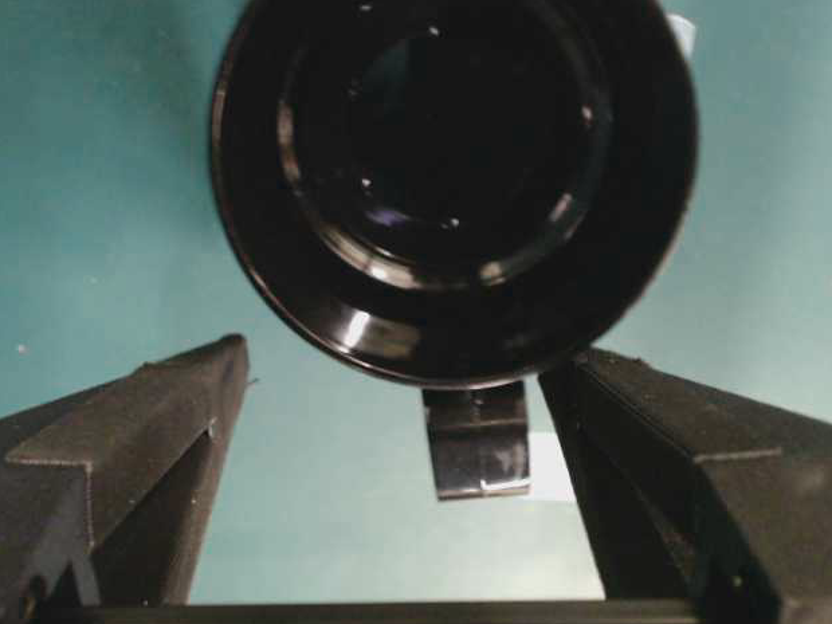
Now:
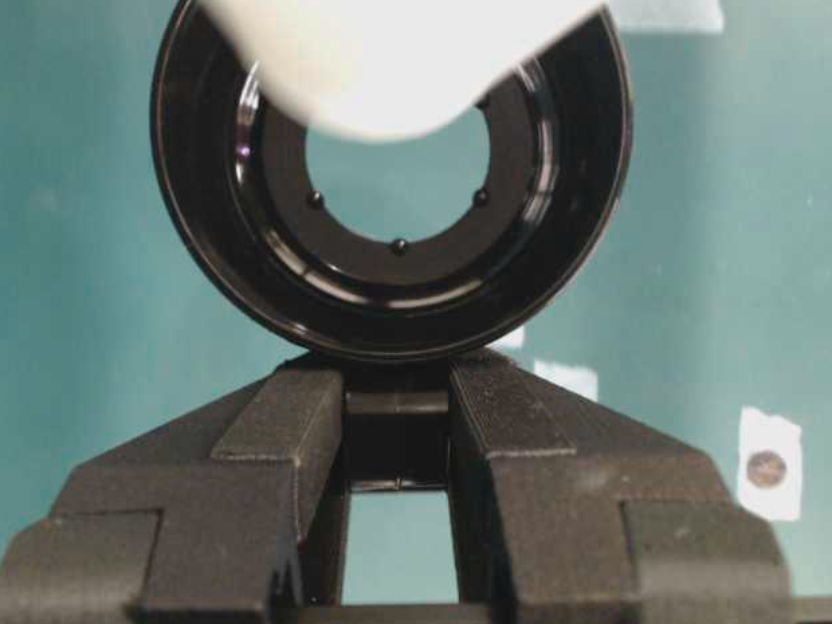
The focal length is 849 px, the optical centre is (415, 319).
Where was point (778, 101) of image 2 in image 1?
out of view
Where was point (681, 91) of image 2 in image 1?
out of view
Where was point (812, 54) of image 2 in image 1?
out of view
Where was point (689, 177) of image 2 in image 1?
out of view
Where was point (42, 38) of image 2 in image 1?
out of view
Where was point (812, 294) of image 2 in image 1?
out of view
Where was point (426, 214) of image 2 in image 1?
out of view
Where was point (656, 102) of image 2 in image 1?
out of view
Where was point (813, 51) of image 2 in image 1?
out of view
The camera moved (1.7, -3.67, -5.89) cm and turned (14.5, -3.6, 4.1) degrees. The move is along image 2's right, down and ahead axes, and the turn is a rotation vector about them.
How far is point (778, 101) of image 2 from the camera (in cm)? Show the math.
Match in image 1: out of view, so can't triangulate
Depth by eye ≈ 23.7 cm
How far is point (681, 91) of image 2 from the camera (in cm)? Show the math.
Match in image 1: out of view, so can't triangulate
Depth by eye ≈ 23.9 cm
